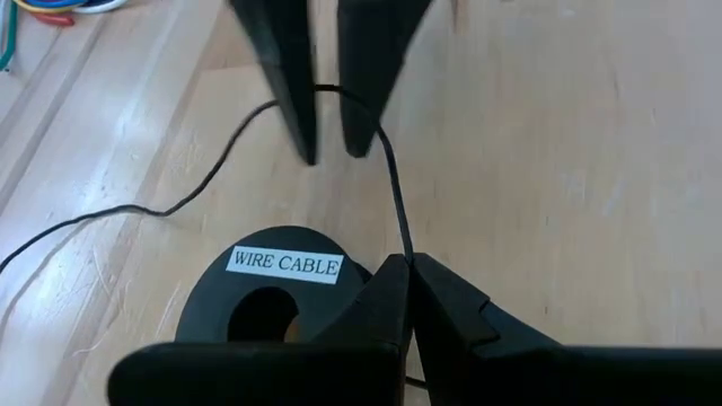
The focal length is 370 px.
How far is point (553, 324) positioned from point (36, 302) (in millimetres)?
245

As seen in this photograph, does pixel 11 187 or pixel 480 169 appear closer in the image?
pixel 480 169

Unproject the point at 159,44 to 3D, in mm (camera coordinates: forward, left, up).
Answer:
(253, 143, 113)

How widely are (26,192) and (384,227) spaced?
9.22 inches

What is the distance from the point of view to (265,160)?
0.608ft

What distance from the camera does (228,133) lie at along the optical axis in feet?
0.657

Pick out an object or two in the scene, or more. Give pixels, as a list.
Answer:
- short curved stretch (394,183)

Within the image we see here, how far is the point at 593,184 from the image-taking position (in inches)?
5.39

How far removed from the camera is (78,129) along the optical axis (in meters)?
0.240

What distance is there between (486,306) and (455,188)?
8.9cm

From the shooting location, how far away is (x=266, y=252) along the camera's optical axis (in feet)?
0.417

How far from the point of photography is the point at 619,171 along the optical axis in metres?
0.136

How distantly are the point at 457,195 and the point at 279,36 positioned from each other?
0.295ft

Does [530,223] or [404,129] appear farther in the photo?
[404,129]

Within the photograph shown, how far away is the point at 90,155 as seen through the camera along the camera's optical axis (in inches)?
8.88

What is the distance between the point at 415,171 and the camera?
0.523ft

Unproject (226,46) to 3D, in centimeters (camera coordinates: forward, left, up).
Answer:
(23.2, 8.8, 10.2)

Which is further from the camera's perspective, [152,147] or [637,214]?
[152,147]
